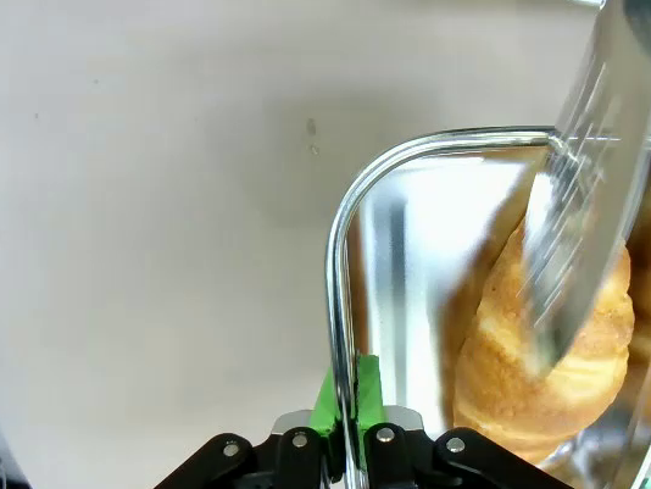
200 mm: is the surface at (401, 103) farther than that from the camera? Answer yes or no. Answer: yes
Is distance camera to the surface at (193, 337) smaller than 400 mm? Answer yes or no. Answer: yes
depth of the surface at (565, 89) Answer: approx. 274 mm
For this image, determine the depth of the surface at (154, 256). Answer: approx. 287 mm
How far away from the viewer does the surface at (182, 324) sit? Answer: approx. 303 mm
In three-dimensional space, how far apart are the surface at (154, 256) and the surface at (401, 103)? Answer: approx. 193 mm
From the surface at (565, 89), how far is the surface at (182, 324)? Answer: approx. 325 mm
